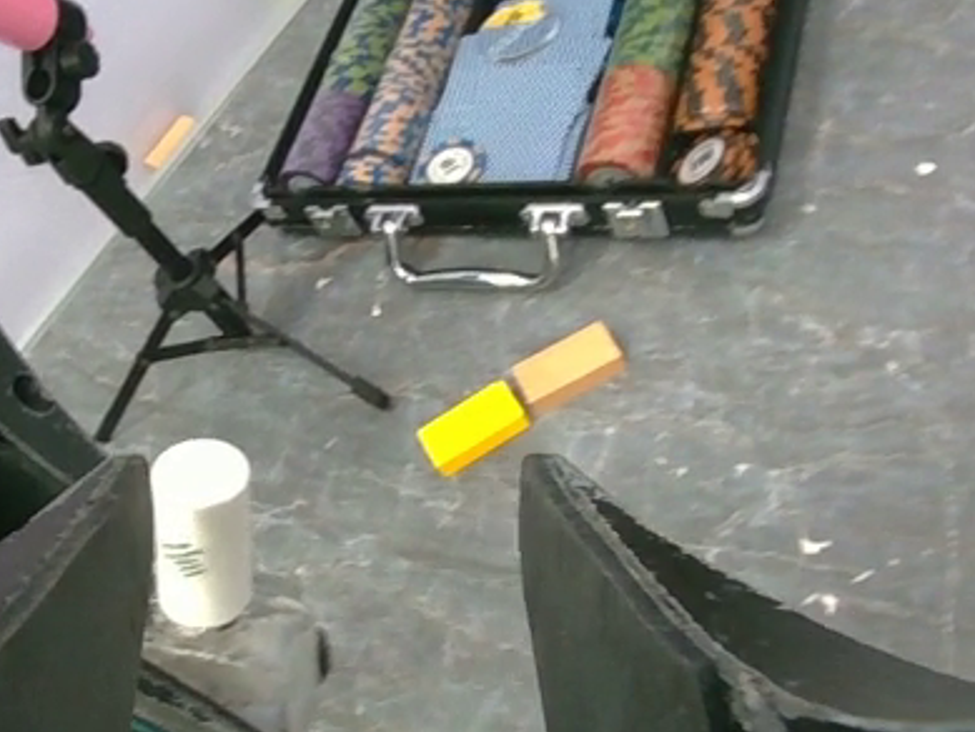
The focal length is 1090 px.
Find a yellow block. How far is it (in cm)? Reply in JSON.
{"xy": [482, 419], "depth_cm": 53.4}
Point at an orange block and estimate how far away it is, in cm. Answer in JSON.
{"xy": [585, 357], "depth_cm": 52.8}
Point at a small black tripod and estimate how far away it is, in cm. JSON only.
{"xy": [61, 63], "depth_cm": 49.8}
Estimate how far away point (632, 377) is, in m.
0.53
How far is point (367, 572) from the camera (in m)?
0.53
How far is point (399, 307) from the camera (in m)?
0.61
